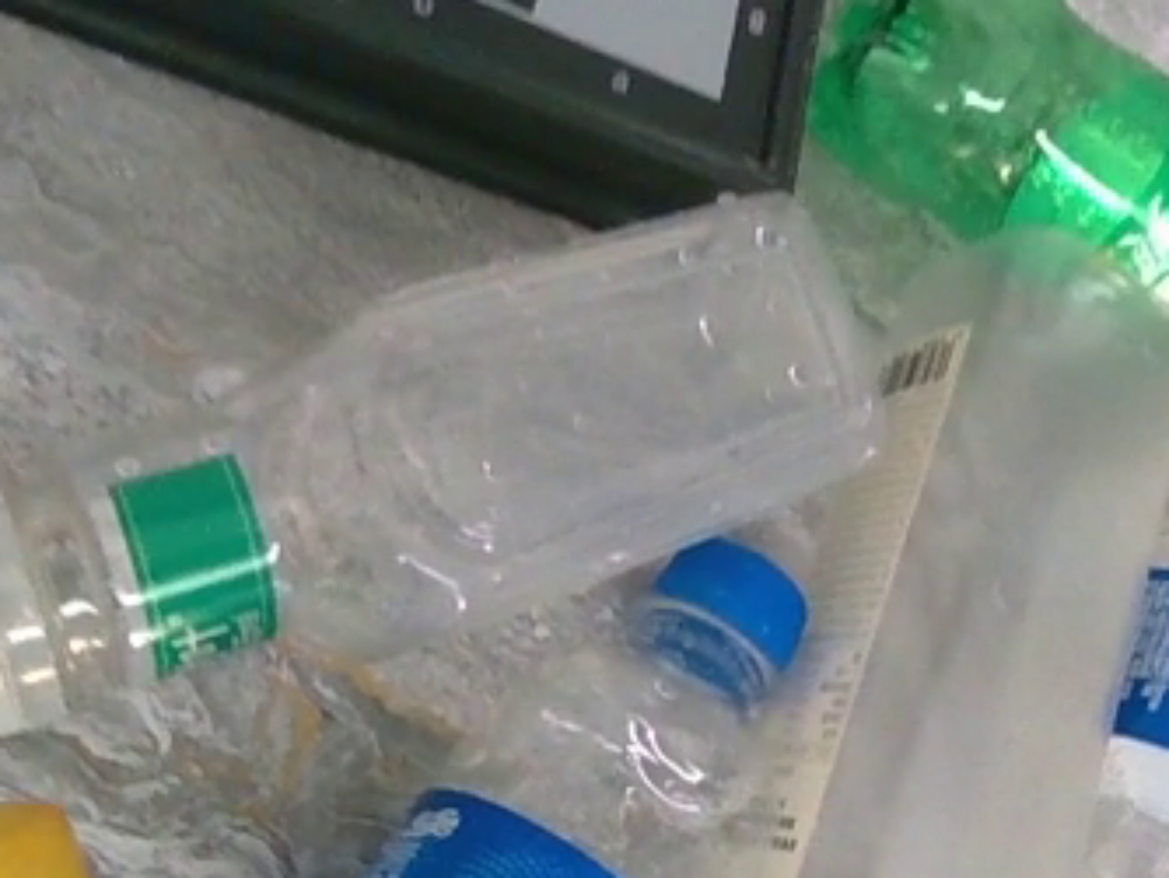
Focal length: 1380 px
With the green bottle located at (x=971, y=96) as the goal, is the required motion of the green label located at (x=201, y=550) to the left or to the right in the image? Format: JSON
=> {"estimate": "right"}
In the image, should the green label located at (x=201, y=550) move up or down to reach the green bottle located at (x=971, y=96)? Format: JSON
=> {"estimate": "up"}
So to get the green bottle located at (x=971, y=96) to the green label located at (x=201, y=550), are we moving it closer to the camera or farther from the camera? Format: JSON
=> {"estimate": "closer"}
